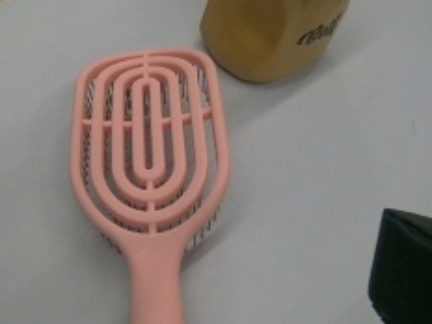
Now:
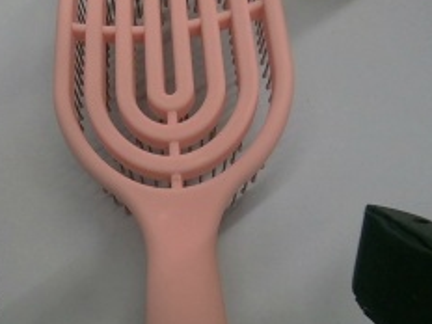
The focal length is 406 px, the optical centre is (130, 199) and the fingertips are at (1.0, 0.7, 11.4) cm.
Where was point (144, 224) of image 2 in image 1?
[129, 259]
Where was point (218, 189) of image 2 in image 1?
[182, 233]
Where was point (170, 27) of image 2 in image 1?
[149, 123]
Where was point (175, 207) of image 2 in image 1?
[151, 247]
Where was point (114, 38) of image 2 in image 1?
[111, 129]
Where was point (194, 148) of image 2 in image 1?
[165, 205]
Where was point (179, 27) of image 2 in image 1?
[156, 123]
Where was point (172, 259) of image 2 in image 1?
[148, 285]
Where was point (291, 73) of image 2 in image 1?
[229, 155]
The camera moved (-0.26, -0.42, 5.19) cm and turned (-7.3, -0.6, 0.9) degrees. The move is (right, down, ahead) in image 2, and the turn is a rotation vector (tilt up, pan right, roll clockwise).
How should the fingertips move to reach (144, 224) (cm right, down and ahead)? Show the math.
Same point in image 1: (129, 259)
Lens distortion: small
Without the rotation = (129, 259) rotated by (7.3, 0.6, -0.9) degrees = (134, 207)
Parallax in y = 207 - 224 = -17 px
Pixels from centre = 207 - 199 = 8 px
Depth = (focal length * move down - pixels from centre * move ahead) / parallax = (406 * (-0.42) - 8 * 5.19) / (-17) = (-170.52 - 41.52) / (-17) = -212.04 / (-17) = 12.5 cm
Right of the camera = (x - centre x) * depth / focal length = (144 - 130) * 12.5 / 406 = 0.4 cm
Down from the camera = (y - centre y) * depth / focal length = (224 - 199) * 12.5 / 406 = 0.8 cm
Offset = (right, down, depth) - fingertips = (0.4, 0.8, 12.5) - (1.0, 0.7, 11.4) = (-0.6, 0.1, 1.1) cm
If I closed now, would that point be between the fingertips? maybe
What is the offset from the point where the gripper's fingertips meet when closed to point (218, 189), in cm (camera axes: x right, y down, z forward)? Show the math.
Same point in image 1: (182, 233)
Lens distortion: small
Without the rotation = (182, 233) rotated by (7.3, 0.6, -0.9) degrees = (186, 180)
Parallax in x = 186 - 218 = -32 px
Pixels from centre = 186 - 130 = 56 px
Depth = (focal length * move right - pixels from centre * move ahead) / parallax = (406 * (-0.26) - 56 * 5.19) / (-32) = (-105.56 - 290.64) / (-32) = -396.2 / (-32) = 12.4 cm
Right of the camera = (x - centre x) * depth / focal length = (218 - 130) * 12.4 / 406 = 2.7 cm
Down from the camera = (y - centre y) * depth / focal length = (189 - 199) * 12.4 / 406 = -0.3 cm
Offset = (right, down, depth) - fingertips = (2.7, -0.3, 12.4) - (1.0, 0.7, 11.4) = (1.7, -1.0, 1.0) cm
If I closed now, would that point be between the fingertips? maybe
